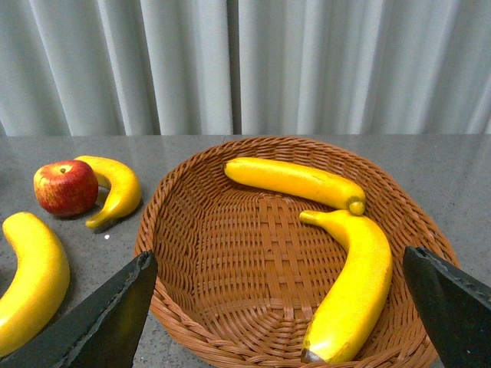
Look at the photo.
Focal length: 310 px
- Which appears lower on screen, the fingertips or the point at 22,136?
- The fingertips.
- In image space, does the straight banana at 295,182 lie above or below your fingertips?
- Above.
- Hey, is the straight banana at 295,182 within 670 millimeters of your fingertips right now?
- Yes.
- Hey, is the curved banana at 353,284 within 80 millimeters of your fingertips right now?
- No.
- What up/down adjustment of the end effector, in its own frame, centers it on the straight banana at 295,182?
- 114 millimeters down.
